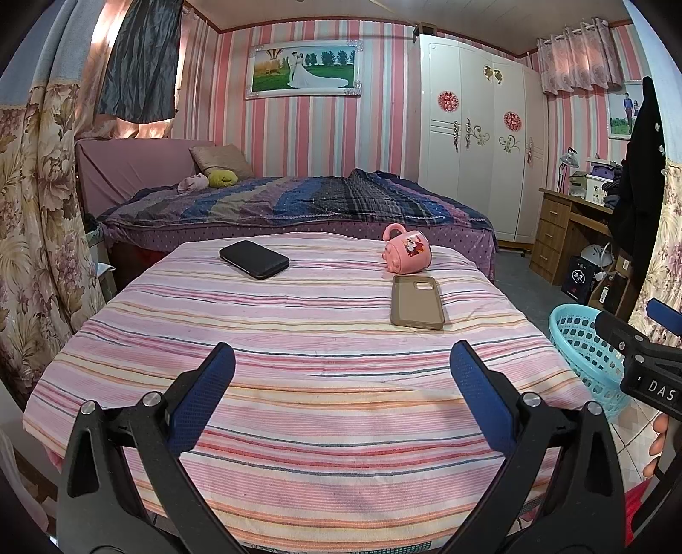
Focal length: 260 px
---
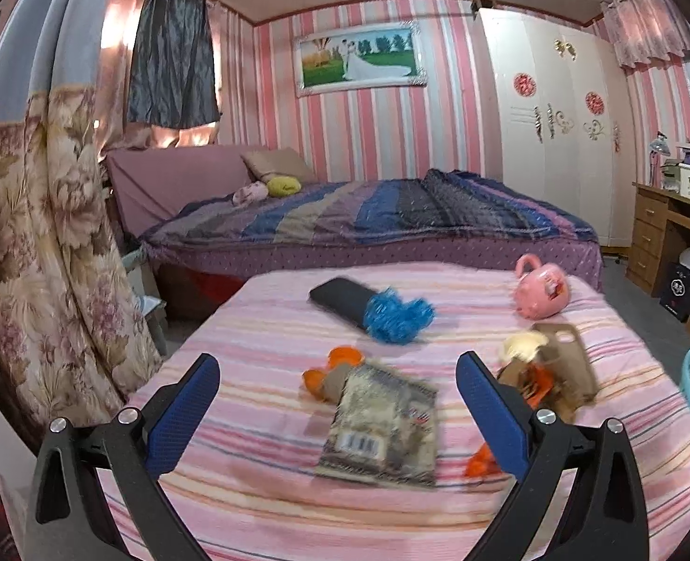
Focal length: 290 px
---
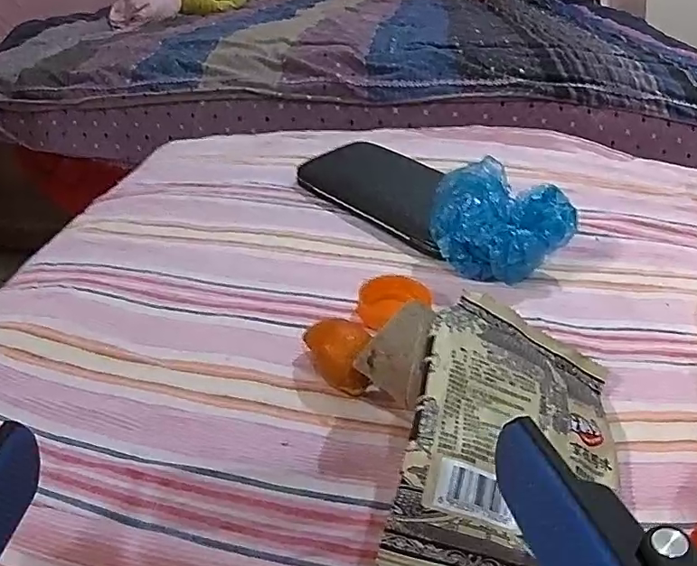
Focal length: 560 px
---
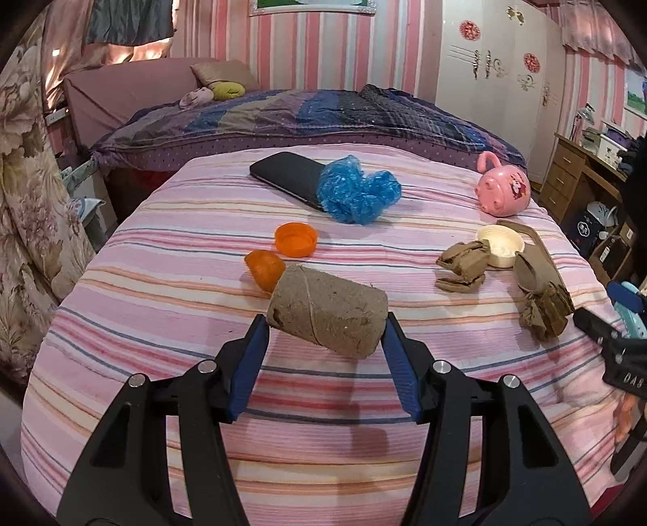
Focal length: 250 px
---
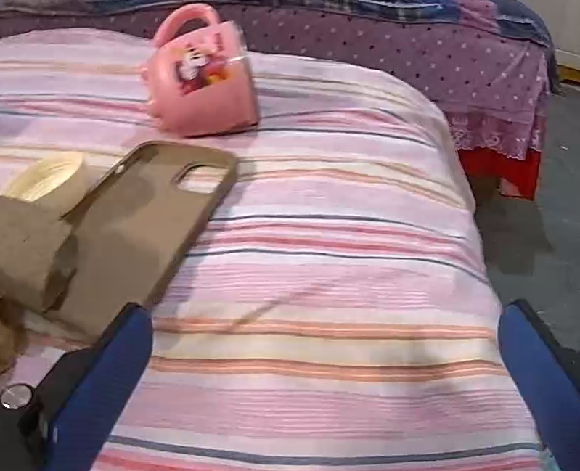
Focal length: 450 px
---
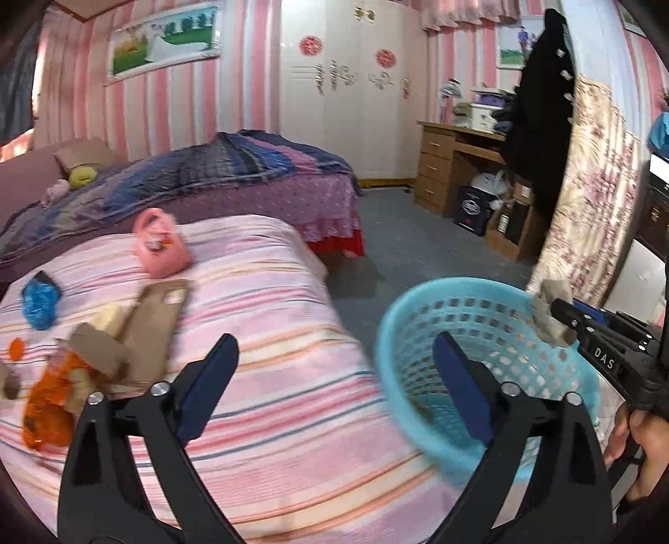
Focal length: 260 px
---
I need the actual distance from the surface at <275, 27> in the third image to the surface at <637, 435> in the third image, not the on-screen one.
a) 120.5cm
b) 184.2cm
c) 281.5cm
a)
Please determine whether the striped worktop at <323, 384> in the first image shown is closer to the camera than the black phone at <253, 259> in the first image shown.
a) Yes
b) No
a)
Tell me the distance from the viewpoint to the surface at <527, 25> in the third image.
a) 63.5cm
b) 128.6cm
b)
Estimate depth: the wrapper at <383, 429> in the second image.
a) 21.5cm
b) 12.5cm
a)
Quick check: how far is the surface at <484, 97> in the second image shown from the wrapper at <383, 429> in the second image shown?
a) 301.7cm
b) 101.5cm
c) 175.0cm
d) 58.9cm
a)
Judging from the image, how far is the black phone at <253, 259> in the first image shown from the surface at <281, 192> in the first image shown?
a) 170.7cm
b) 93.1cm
b)
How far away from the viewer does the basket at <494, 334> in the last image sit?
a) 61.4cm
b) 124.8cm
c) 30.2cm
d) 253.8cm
c)
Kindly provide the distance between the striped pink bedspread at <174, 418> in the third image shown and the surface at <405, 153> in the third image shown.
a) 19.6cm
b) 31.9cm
b)
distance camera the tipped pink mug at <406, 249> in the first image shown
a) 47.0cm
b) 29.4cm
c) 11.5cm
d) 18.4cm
a)
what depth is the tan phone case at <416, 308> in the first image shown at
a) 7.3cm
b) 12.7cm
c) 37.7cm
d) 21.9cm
c)
